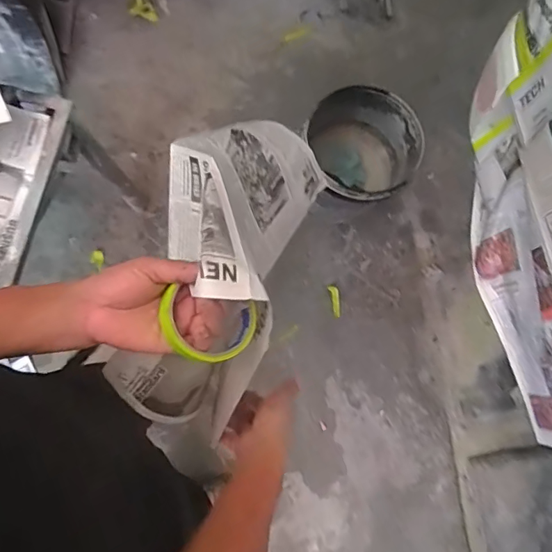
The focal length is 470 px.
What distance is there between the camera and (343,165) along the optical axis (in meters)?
1.461

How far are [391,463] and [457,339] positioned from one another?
0.416 metres

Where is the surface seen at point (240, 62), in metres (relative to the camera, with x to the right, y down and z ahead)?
(-0.118, -0.706, 1.560)

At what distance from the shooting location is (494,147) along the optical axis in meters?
0.820

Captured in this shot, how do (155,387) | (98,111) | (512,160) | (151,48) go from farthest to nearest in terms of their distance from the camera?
1. (151,48)
2. (98,111)
3. (512,160)
4. (155,387)

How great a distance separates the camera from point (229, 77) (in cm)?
157.7

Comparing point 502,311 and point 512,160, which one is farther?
point 502,311

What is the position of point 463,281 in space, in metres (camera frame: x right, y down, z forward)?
(0.587, 0.016, 1.480)

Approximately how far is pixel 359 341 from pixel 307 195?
0.664 meters

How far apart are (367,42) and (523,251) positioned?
1.169 meters

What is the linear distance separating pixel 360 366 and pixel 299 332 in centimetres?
20.6

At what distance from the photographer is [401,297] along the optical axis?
1.447 metres

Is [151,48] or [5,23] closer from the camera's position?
[5,23]

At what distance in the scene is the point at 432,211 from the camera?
58.07 inches

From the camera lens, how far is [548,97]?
619 mm

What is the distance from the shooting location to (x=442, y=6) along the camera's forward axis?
1.641m

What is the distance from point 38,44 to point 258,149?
1.121 meters

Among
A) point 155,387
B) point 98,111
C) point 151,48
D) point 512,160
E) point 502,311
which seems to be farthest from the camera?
point 151,48

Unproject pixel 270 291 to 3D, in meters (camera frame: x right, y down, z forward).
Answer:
(-0.016, 0.048, 1.460)

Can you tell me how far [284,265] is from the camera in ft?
4.812

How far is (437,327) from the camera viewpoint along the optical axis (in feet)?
4.712

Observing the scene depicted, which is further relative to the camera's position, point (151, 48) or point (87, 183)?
point (151, 48)

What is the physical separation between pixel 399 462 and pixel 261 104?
1201mm
